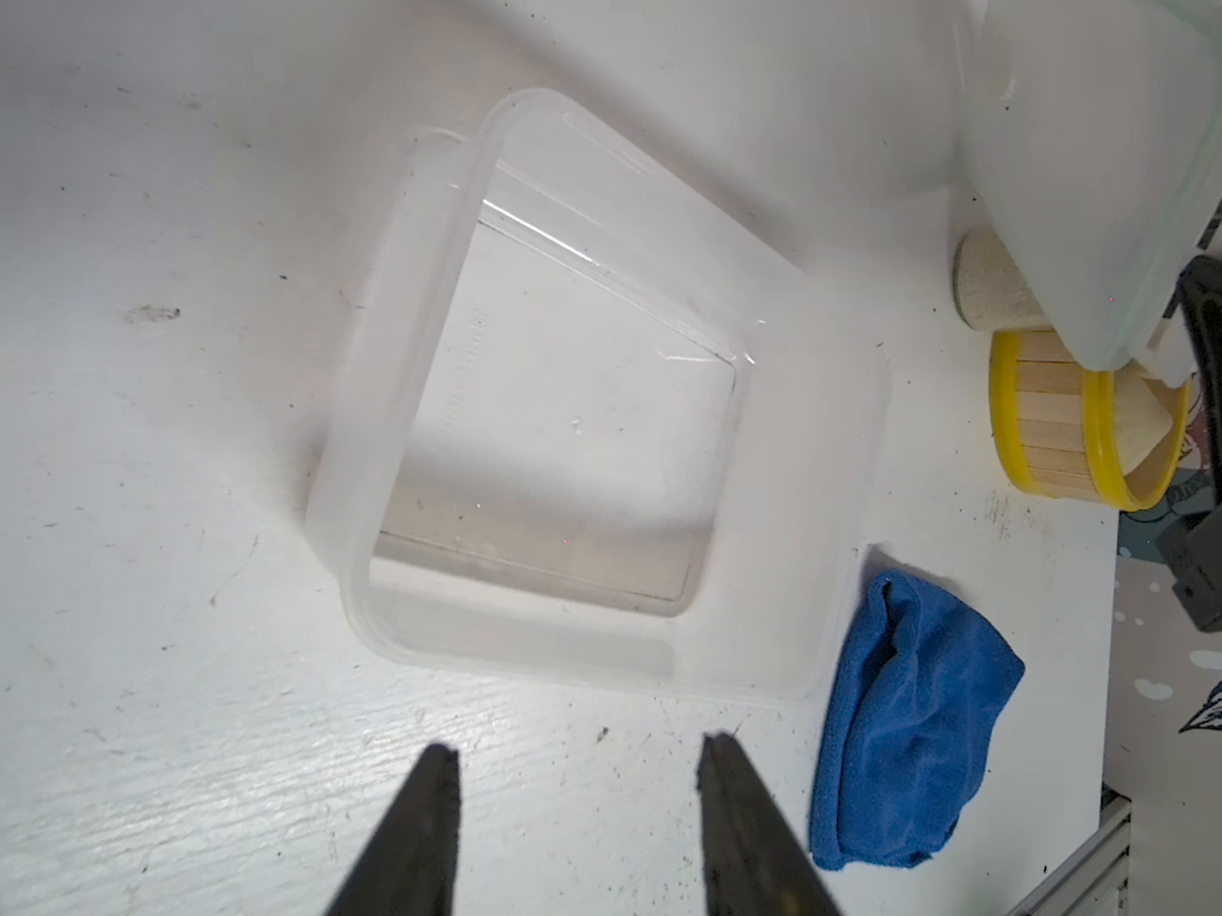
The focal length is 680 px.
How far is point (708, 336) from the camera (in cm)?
30.1
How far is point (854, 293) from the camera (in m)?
0.36
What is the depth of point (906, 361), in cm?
39.7
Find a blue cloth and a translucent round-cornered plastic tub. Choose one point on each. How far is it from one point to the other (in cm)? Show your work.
Blue cloth: at (925, 676), depth ~ 38.5 cm
Translucent round-cornered plastic tub: at (614, 401), depth ~ 27.2 cm
Difference across the image ~ 23.6 cm
Depth difference = 38.5 - 27.2 = 11.3 cm
Straight-line distance = sqrt(difference across the image**2 + depth difference**2) = sqrt(23.6**2 + 11.3**2) = 26.2 cm
